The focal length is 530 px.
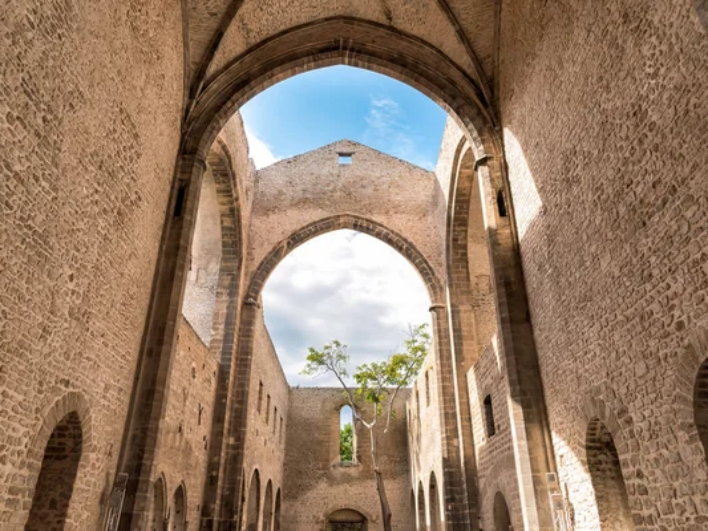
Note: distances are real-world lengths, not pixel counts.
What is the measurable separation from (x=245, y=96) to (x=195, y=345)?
17.5ft

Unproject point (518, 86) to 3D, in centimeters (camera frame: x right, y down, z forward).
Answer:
(279, -303, 901)

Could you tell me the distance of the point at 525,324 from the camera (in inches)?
339

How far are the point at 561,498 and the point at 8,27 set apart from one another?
8.30 metres

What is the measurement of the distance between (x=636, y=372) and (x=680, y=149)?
2.17 metres

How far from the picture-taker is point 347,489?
21.4 metres

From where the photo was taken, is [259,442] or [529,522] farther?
[259,442]

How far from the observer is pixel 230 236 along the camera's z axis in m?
14.7

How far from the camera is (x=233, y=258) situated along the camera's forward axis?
14.9m

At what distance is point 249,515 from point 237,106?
11298 mm

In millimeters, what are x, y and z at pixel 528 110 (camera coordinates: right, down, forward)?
(2786, -2479, 8508)

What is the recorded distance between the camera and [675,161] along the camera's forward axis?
4.60 meters

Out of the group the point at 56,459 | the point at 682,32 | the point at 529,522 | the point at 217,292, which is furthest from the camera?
the point at 217,292

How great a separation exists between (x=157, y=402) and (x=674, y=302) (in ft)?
22.3

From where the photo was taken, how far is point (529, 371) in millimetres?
8249

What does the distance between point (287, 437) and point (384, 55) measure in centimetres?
1646

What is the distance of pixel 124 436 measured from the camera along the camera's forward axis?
7533 millimetres

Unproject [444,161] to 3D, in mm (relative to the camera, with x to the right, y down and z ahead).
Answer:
(2521, -2914, 14801)

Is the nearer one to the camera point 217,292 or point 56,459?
point 56,459

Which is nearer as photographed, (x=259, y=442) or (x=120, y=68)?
(x=120, y=68)

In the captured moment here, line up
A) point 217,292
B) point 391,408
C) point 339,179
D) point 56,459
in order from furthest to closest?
point 391,408 > point 339,179 > point 217,292 > point 56,459

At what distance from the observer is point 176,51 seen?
30.1 feet

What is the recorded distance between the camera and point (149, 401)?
7.83 meters
